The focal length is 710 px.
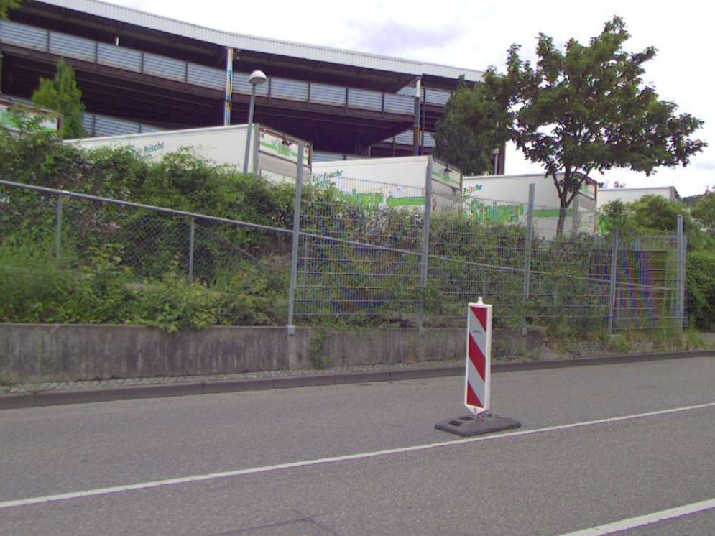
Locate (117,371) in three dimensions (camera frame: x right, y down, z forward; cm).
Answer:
(-306, 127, 895)

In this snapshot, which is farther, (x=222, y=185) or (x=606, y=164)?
(x=606, y=164)

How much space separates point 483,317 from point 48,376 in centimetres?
516

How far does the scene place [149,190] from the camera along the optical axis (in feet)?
40.5

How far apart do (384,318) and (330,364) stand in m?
1.34

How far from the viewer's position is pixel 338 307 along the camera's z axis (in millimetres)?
11112

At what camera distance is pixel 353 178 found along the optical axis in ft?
70.3

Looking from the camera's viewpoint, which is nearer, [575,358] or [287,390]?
[287,390]

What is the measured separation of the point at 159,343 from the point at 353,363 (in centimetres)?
293

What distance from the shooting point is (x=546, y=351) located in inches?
519

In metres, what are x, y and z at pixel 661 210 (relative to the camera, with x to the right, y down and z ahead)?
(9.40, -1.71, 22.09)

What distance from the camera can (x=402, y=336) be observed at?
459 inches

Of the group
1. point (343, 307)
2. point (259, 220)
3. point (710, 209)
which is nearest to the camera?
point (343, 307)

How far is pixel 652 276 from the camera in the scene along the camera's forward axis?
1593 cm

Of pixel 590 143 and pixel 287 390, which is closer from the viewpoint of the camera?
pixel 287 390

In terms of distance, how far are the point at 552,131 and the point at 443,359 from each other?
10608 millimetres

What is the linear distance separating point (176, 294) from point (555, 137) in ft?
37.9

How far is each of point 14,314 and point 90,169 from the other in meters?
4.23

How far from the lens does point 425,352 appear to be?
11937mm

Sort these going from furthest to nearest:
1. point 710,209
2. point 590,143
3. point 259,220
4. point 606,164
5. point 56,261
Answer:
point 710,209 > point 606,164 > point 590,143 > point 259,220 > point 56,261

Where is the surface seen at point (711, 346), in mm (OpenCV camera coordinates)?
(8019, 1717, 16178)

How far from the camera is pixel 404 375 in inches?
417

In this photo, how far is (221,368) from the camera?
9.55 m
